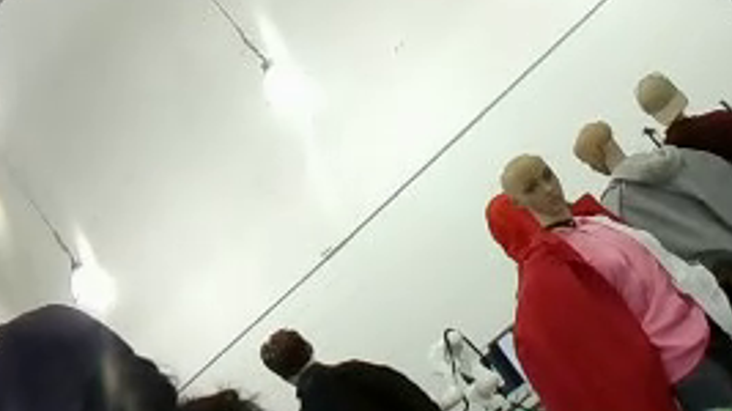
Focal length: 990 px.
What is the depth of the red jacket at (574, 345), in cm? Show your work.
Real size ≈ 31.7 cm
Edge pixels: (525, 374), (632, 313)
Size in the image = √((632 − 525)² + (374 − 313)²) = 123 px
Depth = focal length × real size / size in the image = 990 × 31.7 / 123 = 255.1 cm
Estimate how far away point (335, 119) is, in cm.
654.7
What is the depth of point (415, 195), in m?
6.635
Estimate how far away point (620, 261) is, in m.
2.533
